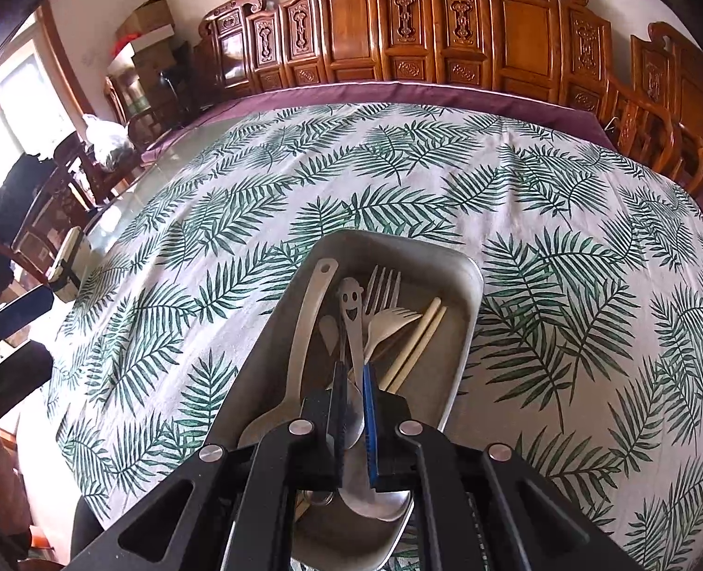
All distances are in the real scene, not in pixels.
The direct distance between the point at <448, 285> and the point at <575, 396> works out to 5 inches.
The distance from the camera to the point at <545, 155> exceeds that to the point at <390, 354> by 5 inches.
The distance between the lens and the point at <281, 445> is 3 inches.
